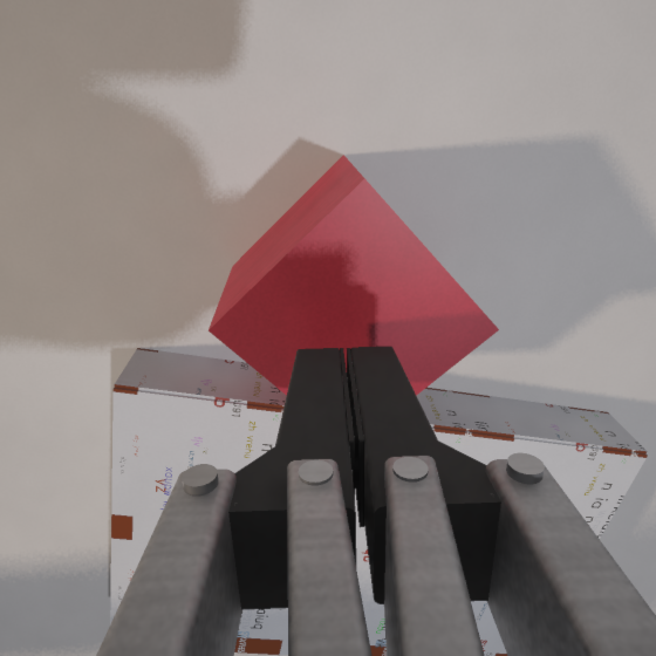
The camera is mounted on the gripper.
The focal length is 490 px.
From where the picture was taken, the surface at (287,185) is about 152mm away.
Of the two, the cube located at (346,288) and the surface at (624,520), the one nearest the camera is the cube located at (346,288).
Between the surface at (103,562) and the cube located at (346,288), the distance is 184mm.
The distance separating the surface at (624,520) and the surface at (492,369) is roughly 111mm.
